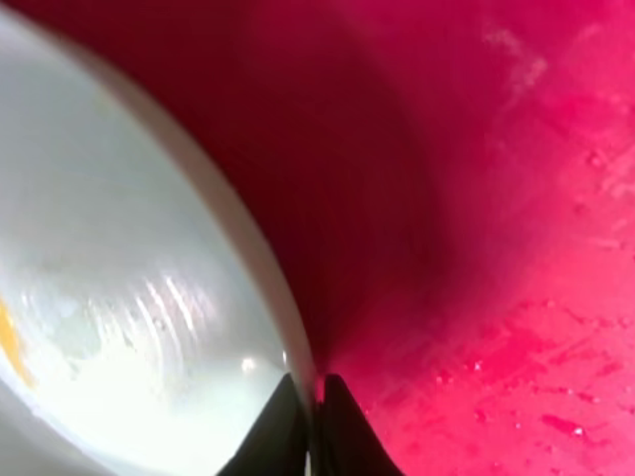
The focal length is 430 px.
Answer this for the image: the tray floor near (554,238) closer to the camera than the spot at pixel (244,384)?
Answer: Yes.
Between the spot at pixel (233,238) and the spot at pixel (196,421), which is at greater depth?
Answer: The spot at pixel (196,421).
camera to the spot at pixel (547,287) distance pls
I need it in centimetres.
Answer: 7.6 cm.
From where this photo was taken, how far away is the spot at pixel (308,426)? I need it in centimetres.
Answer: 8.0 cm.
